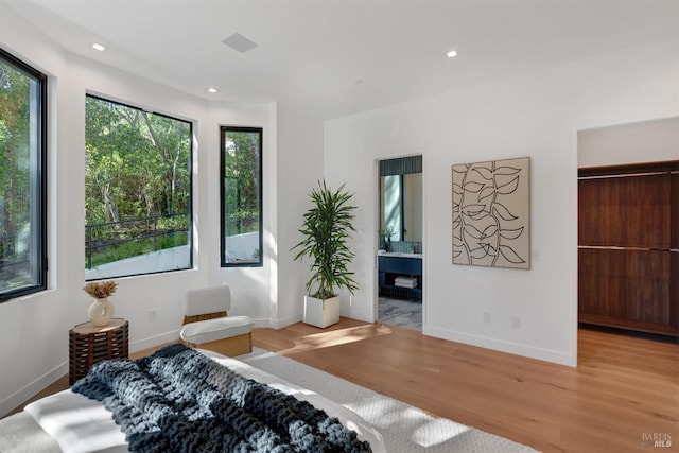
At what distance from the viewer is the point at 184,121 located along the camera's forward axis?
415cm

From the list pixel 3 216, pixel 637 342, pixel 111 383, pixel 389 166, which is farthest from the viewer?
pixel 389 166

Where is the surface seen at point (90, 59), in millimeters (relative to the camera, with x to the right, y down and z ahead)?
(-2391, -1601, 3221)

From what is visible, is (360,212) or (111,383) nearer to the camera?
(111,383)

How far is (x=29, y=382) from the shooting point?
2648 millimetres

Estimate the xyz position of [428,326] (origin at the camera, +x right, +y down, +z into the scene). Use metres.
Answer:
(1.08, 1.22, 4.10)

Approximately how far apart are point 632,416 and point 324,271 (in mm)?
3204

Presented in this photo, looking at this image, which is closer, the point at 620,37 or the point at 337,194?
the point at 620,37

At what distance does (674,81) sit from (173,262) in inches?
206

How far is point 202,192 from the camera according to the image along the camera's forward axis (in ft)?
13.7

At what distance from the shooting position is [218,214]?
4273 millimetres

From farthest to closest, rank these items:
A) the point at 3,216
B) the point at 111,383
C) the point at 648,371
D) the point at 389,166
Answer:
the point at 389,166 > the point at 648,371 > the point at 3,216 > the point at 111,383

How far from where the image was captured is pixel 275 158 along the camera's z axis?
439 centimetres

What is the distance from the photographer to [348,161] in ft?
15.8

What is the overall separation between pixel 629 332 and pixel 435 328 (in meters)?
2.32

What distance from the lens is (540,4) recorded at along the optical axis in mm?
2354

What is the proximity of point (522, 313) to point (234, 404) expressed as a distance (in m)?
3.11

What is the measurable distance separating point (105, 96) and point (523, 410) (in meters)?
4.66

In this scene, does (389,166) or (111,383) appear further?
(389,166)

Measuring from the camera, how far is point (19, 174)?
268cm

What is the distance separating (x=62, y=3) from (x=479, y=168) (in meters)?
3.86

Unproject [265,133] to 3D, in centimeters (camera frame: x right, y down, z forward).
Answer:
(-99, -125, 448)

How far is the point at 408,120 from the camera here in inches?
168
